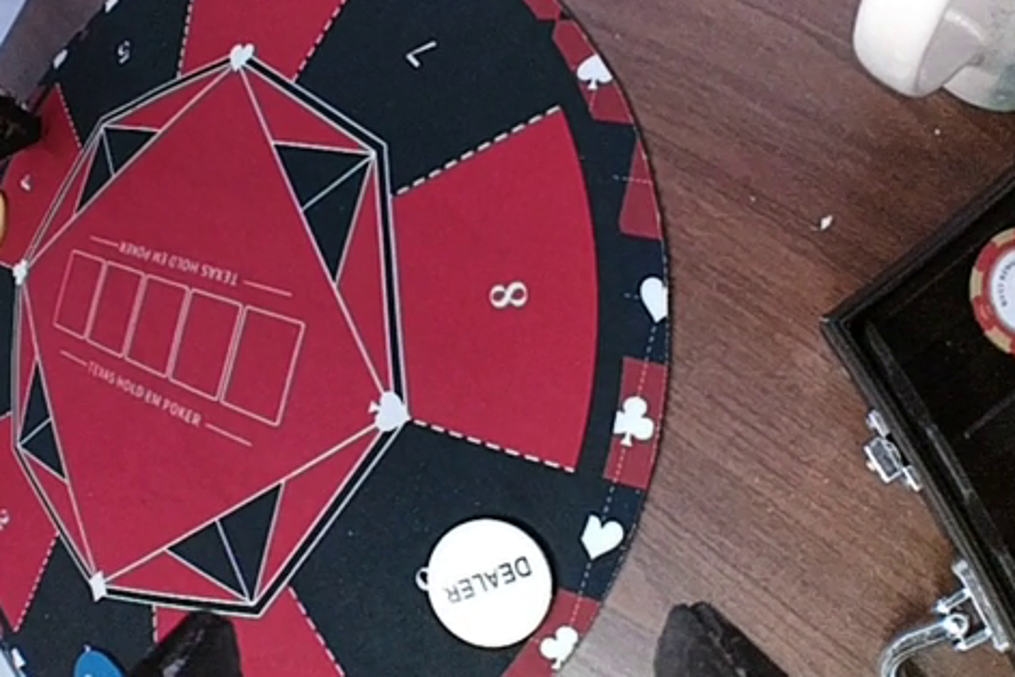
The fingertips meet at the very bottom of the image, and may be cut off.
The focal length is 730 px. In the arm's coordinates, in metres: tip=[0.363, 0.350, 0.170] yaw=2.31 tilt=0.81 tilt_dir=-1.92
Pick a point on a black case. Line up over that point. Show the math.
Black case: pixel (1003, 436)
Going straight down, the gripper lands at: (652, 537)
Error right in the picture ~ 0.116 m
Error up in the picture ~ 0.020 m
Picture right, in the arm's axes = (cos(yaw), sin(yaw)) = (cos(2.31), sin(2.31)) = (-0.674, 0.739)
Picture up, in the arm's axes = (-sin(yaw), cos(yaw)) = (-0.739, -0.674)
Move = error right * picture right + error up * picture up = 0.116 * (-0.674, 0.739) + 0.020 * (-0.739, -0.674) = (-0.093, 0.072) m
Goal = tip + move = (0.363, 0.350) + (-0.093, 0.072) = (0.270, 0.422) m
Distance to move = sqrt((-0.093)**2 + 0.072**2) = 0.118 m
Already lined up (within 0.02 m)? 0.118 >= 0.02, so no
